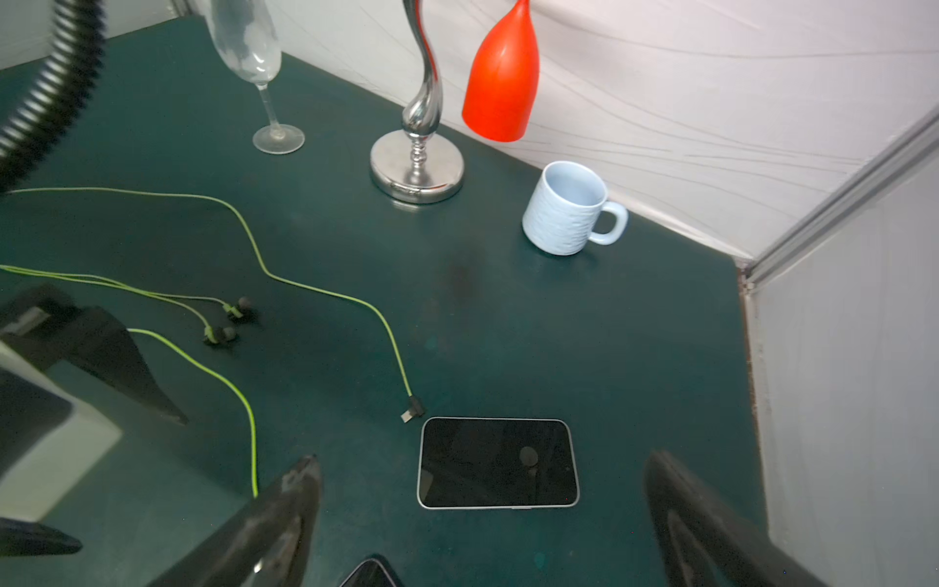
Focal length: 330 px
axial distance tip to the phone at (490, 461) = 15.4 cm.
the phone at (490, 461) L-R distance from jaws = Right: 1.1 cm.
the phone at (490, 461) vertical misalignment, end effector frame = Down: 19.7 cm.
